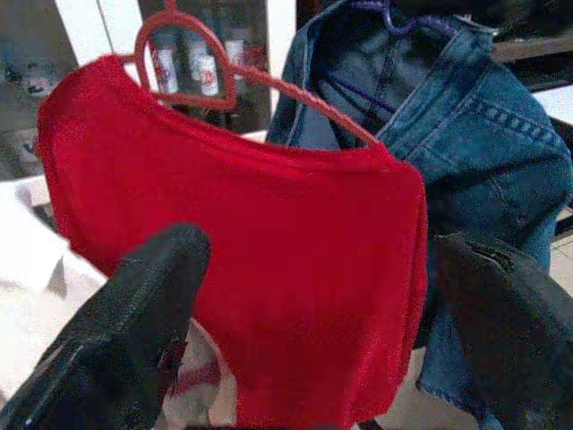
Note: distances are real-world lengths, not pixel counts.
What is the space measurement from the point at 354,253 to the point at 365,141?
9.4cm

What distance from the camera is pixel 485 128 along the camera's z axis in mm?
267

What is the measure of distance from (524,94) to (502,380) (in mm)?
257

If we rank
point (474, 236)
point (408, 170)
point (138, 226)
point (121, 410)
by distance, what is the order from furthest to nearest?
point (138, 226)
point (408, 170)
point (474, 236)
point (121, 410)

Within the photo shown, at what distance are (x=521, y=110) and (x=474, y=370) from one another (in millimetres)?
243

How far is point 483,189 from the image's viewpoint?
0.284 m

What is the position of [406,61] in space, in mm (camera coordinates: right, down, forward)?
(112, -148, 351)

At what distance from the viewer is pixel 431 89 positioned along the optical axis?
274 mm

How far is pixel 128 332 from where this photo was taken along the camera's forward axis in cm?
6.1

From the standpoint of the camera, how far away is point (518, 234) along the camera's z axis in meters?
0.290

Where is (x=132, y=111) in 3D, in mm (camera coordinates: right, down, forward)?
(-121, -79, 278)

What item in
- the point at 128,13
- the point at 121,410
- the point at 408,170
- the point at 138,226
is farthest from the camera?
the point at 128,13

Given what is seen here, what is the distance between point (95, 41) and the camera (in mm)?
628

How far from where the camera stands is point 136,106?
27.4 centimetres

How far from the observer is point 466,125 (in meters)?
0.271

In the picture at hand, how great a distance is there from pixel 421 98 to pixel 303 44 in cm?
15.4

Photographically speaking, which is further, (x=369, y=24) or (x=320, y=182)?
(x=369, y=24)

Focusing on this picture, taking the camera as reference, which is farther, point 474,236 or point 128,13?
point 128,13

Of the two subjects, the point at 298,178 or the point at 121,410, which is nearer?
the point at 121,410

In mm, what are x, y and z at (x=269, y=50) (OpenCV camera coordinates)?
(-43, -343, 763)

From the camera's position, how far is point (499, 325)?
74mm

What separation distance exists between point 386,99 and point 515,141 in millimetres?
142
